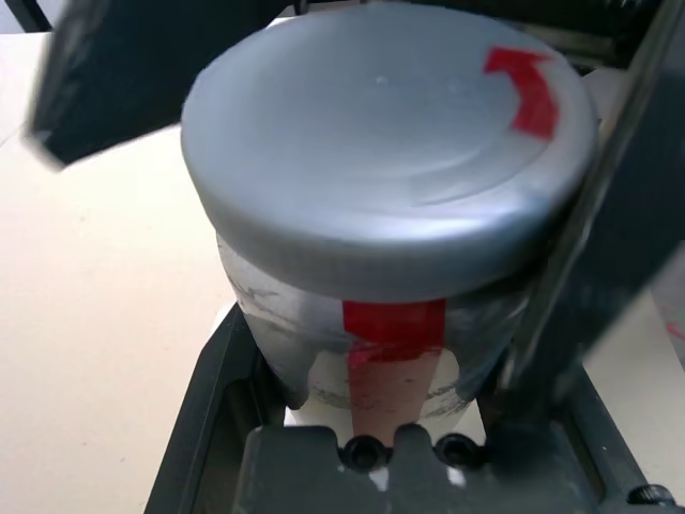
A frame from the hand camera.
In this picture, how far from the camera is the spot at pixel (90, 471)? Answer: 0.223 m
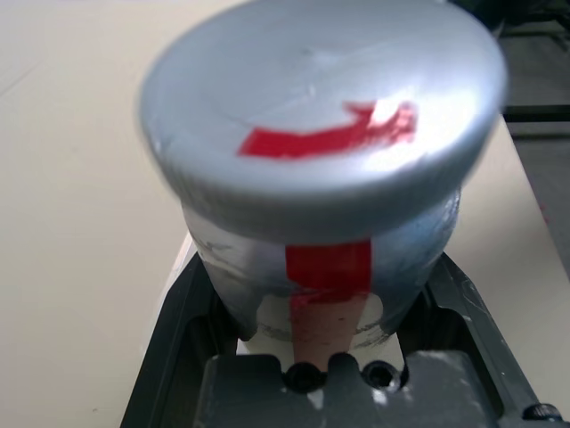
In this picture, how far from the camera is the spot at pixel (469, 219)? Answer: 0.300 m
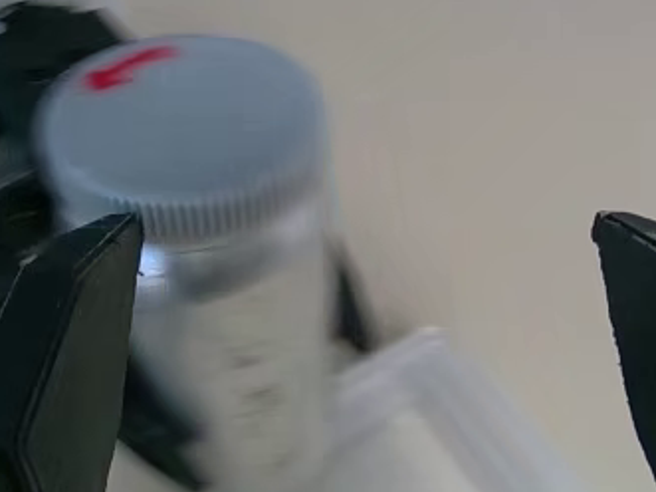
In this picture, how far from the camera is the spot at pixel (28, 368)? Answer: 0.086 m
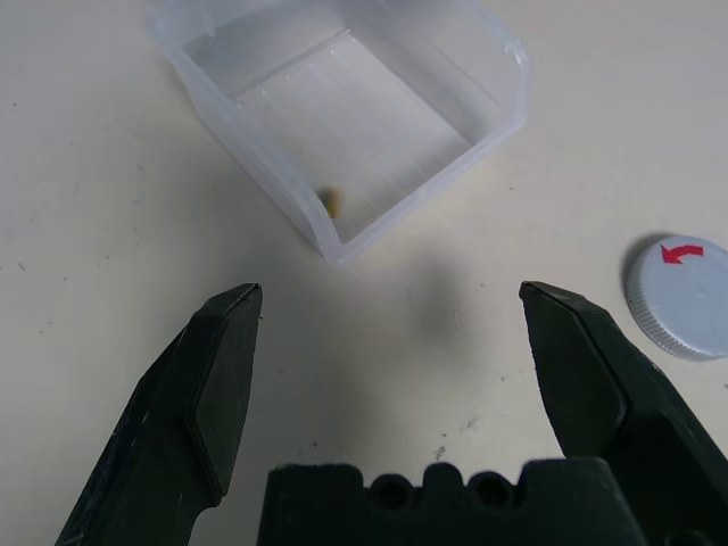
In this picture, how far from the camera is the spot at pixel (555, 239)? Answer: 0.189 m
